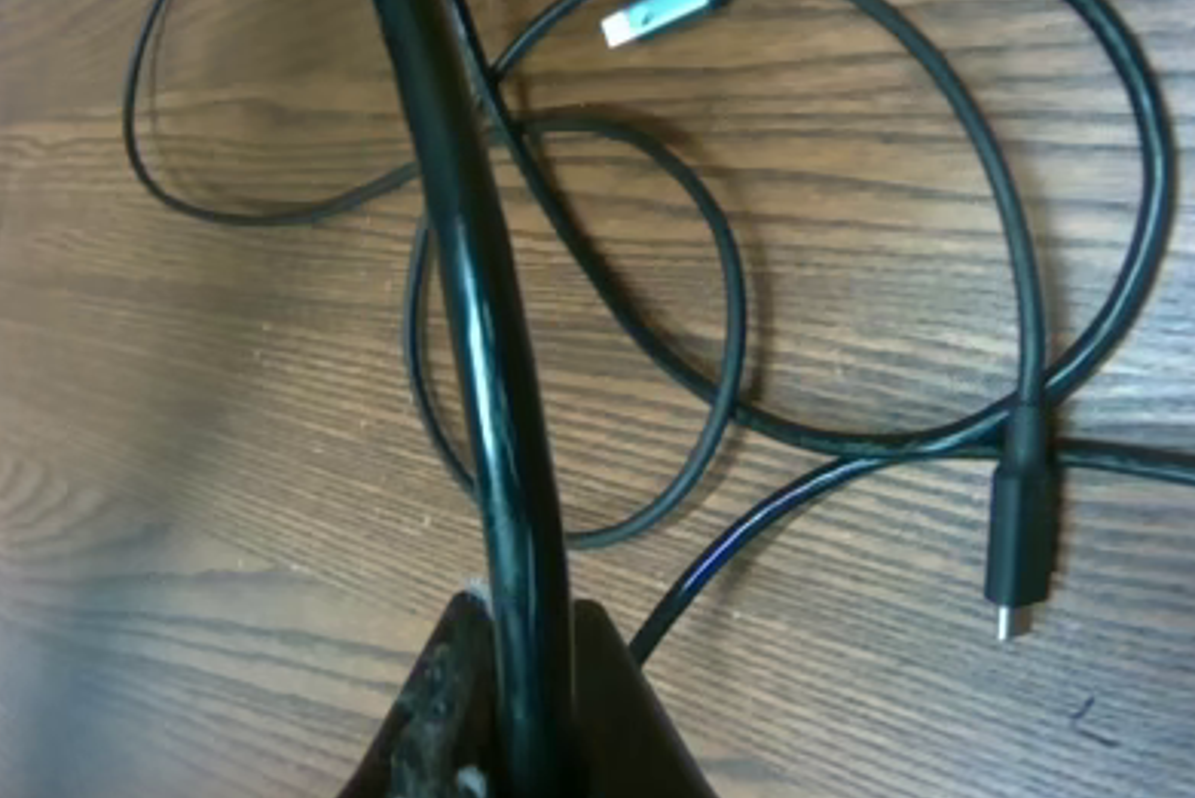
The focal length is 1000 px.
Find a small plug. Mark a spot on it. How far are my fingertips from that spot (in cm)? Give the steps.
Where the fingertips would meet: pixel (545, 650), depth ~ 9.5 cm
Small plug: pixel (1022, 551), depth ~ 17.3 cm
Ahead = object depth - fingertip depth = 17.3 - 9.5 = 7.8 cm
Right of the fingertips ~ 8.3 cm
Down from the fingertips ~ 1.2 cm
Total distance = sqrt(ahead**2 + right**2 + down**2) = sqrt(7.8**2 + 8.3**2 + 1.2**2) = 11.5 cm
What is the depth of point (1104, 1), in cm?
17.2
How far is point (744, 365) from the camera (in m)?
0.218
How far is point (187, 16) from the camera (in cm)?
38.4
